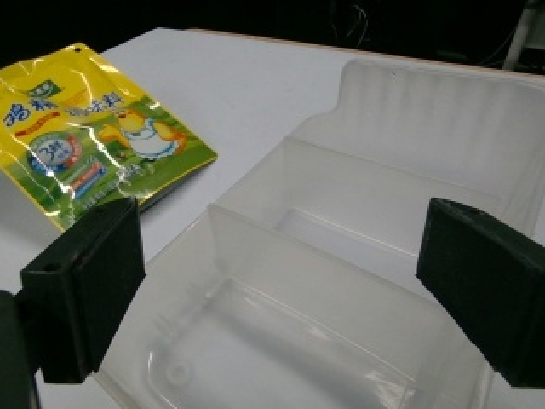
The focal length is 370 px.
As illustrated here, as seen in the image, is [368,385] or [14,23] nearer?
[368,385]

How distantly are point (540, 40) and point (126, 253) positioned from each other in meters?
1.761

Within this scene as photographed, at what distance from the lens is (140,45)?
0.605m

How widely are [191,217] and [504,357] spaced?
23.4 cm

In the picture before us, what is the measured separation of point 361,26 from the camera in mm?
1831

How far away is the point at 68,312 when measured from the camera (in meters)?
0.062

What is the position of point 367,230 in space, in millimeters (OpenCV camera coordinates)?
(62, 17, 250)

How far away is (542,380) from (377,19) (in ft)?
6.788

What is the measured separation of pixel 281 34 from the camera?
5.098ft

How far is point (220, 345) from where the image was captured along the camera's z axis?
0.203m

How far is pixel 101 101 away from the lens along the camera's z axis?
32.5cm

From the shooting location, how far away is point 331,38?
5.586 feet

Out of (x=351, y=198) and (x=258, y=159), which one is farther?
(x=258, y=159)

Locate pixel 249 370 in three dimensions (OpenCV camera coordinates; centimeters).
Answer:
(-1.2, 8.6, 19.2)

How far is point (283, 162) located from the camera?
24.9 cm

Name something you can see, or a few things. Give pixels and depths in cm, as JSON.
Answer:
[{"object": "tray", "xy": [363, 247], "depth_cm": 24.7}, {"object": "pouch", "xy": [84, 128], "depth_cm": 30.0}]

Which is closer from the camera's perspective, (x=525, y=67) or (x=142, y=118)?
(x=142, y=118)

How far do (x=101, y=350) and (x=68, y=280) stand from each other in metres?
0.019
